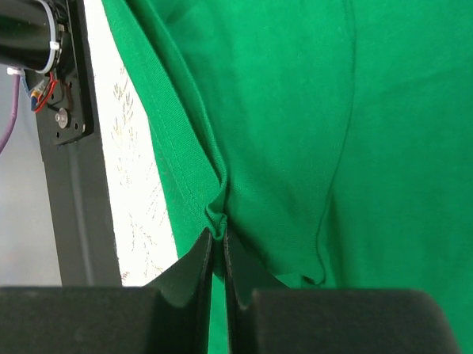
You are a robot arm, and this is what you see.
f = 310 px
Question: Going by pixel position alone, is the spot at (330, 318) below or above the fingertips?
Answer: Below.

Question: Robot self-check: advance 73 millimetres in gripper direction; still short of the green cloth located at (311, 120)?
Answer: No.

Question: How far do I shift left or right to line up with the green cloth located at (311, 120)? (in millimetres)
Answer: Right 43 millimetres.

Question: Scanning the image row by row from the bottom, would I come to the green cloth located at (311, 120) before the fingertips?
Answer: No.

